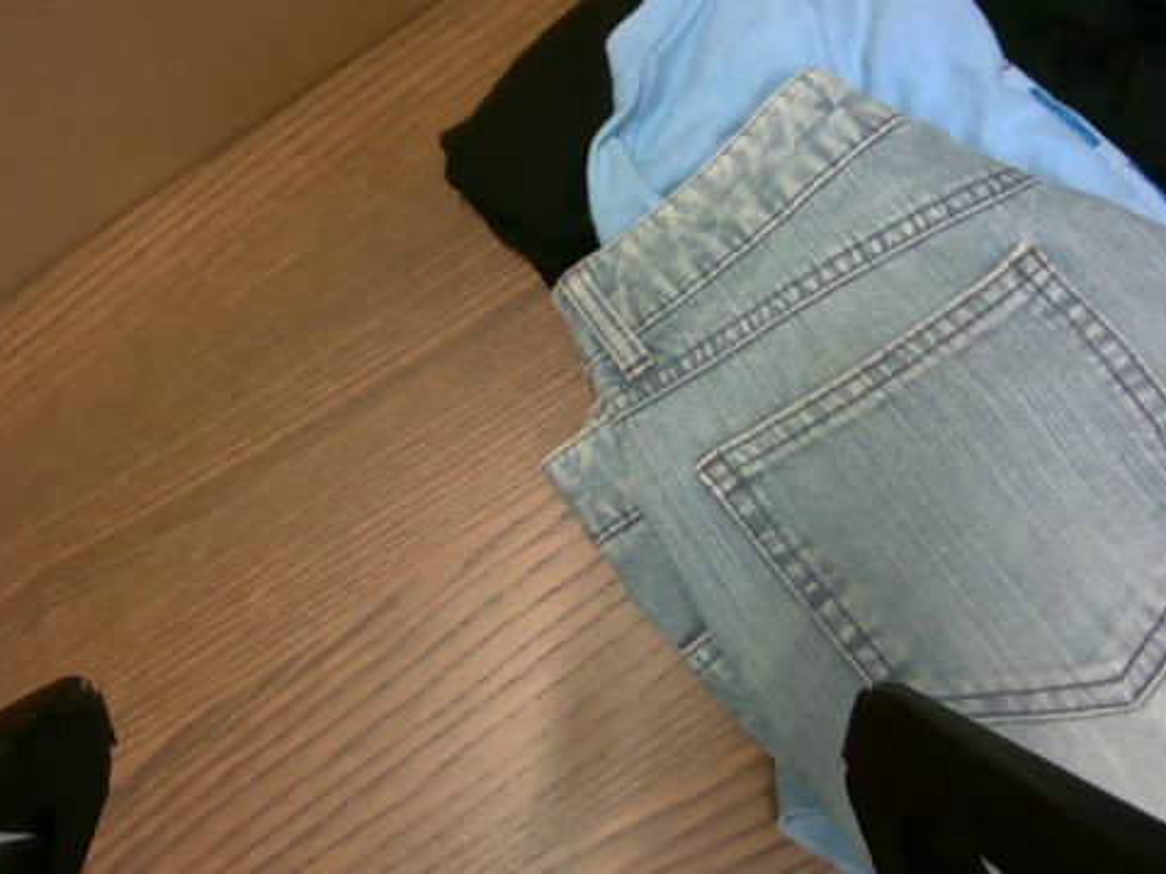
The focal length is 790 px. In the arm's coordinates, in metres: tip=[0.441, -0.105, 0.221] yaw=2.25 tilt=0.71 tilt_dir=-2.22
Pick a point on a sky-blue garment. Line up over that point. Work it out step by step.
Sky-blue garment: at (703, 52)
Going straight down, the gripper lands at: (595, 667)
Offset right in the image ~ 0.054 m
Offset up in the image ~ 0.239 m
Image right, in the arm's axes = (cos(yaw), sin(yaw)) = (cos(2.25), sin(2.25)) = (-0.628, 0.778)
Image up, in the arm's axes = (-sin(yaw), cos(yaw)) = (-0.778, -0.628)
Move = offset right * image right + offset up * image up = 0.054 * (-0.628, 0.778) + 0.239 * (-0.778, -0.628) = (-0.220, -0.108) m
New position = tip + move = (0.441, -0.105) + (-0.220, -0.108) = (0.221, -0.213) m
Length of the move = sqrt((-0.220)**2 + (-0.108)**2) = 0.245 m
Lined up already (within 0.02 m)? 0.245 >= 0.02, so no
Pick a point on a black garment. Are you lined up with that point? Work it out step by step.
Black garment: at (518, 146)
Going straight down, the gripper lands at: (595, 667)
Offset right in the image ~ -0.024 m
Offset up in the image ~ 0.217 m
Image right, in the arm's axes = (cos(yaw), sin(yaw)) = (cos(2.25), sin(2.25)) = (-0.628, 0.778)
Image up, in the arm's axes = (-sin(yaw), cos(yaw)) = (-0.778, -0.628)
Move = offset right * image right + offset up * image up = -0.024 * (-0.628, 0.778) + 0.217 * (-0.778, -0.628) = (-0.154, -0.155) m
New position = tip + move = (0.441, -0.105) + (-0.154, -0.155) = (0.287, -0.260) m
Length of the move = sqrt((-0.154)**2 + (-0.155)**2) = 0.218 m
Lined up (within 0.02 m)? 0.218 >= 0.02, so no
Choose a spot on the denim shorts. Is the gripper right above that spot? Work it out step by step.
Denim shorts: at (907, 472)
Going straight down, the gripper lands at: (595, 667)
Offset right in the image ~ 0.106 m
Offset up in the image ~ 0.063 m
Image right, in the arm's axes = (cos(yaw), sin(yaw)) = (cos(2.25), sin(2.25)) = (-0.628, 0.778)
Image up, in the arm's axes = (-sin(yaw), cos(yaw)) = (-0.778, -0.628)
Move = offset right * image right + offset up * image up = 0.106 * (-0.628, 0.778) + 0.063 * (-0.778, -0.628) = (-0.116, 0.043) m
New position = tip + move = (0.441, -0.105) + (-0.116, 0.043) = (0.325, -0.062) m
Length of the move = sqrt((-0.116)**2 + 0.043**2) = 0.124 m
Lined up (within 0.02 m)? 0.124 >= 0.02, so no
